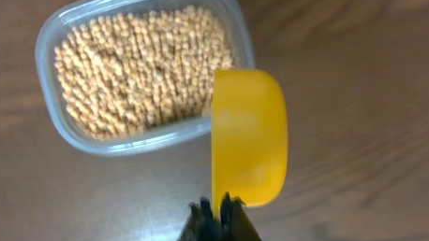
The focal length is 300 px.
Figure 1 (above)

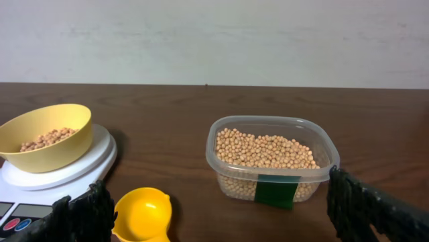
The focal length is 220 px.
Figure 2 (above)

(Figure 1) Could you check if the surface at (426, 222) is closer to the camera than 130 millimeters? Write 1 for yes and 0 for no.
0
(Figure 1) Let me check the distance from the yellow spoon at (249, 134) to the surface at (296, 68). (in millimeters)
approx 212 millimeters
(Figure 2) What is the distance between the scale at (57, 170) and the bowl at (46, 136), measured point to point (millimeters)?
Looks like 76 millimeters.
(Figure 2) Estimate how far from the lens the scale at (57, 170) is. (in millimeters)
I'd say 287 millimeters.
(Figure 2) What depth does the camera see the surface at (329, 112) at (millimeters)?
488 millimeters, roughly.
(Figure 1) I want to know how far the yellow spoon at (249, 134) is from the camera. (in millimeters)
Looks like 107 millimeters.
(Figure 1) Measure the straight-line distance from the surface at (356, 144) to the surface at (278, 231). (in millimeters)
About 116 millimeters.
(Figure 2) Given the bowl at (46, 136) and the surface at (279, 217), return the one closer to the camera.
The surface at (279, 217), I think.
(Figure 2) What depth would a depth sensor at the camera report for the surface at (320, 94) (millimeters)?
562 millimeters or so.
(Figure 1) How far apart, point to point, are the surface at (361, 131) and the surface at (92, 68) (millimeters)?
255 millimeters
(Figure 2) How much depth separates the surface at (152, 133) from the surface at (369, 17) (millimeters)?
66 millimeters farther.
